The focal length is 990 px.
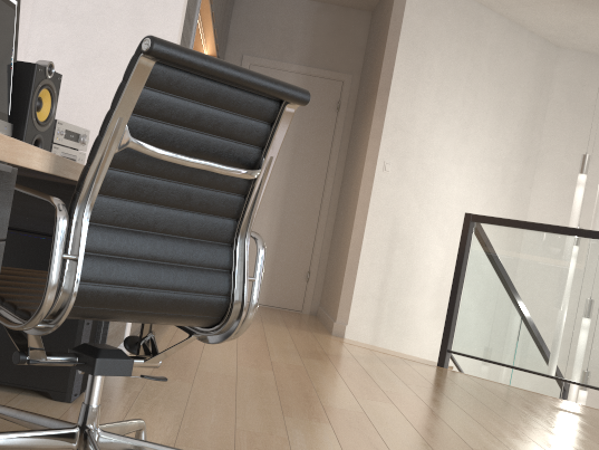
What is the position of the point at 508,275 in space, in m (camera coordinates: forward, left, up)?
(6.13, -1.29, -0.31)

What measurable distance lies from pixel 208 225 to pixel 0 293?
1.52 feet

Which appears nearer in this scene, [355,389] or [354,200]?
[355,389]

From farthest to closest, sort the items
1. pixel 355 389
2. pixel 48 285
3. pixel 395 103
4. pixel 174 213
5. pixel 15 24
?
1. pixel 395 103
2. pixel 355 389
3. pixel 15 24
4. pixel 174 213
5. pixel 48 285

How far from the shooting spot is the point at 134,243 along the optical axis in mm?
2033

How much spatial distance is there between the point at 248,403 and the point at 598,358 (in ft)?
8.83

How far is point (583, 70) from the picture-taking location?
8841mm

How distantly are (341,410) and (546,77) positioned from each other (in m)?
5.50

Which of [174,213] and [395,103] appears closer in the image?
[174,213]

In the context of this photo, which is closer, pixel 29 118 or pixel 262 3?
pixel 29 118

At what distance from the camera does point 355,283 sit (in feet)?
23.4

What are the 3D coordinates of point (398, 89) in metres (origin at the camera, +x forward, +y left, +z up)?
(7.21, -0.72, 0.97)

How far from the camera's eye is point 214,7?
6.14m

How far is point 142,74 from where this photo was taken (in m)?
1.88

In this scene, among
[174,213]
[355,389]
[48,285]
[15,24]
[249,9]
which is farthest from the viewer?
[249,9]

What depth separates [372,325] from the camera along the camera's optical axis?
733 cm

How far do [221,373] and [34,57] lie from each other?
5.19ft

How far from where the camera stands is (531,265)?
19.8 ft

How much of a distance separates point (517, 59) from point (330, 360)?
3.80 metres

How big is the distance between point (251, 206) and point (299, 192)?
6463 millimetres

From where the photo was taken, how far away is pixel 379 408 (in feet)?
14.0

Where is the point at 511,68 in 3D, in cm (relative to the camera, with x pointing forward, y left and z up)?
(830, -175, 129)

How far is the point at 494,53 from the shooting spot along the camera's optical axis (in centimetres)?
808
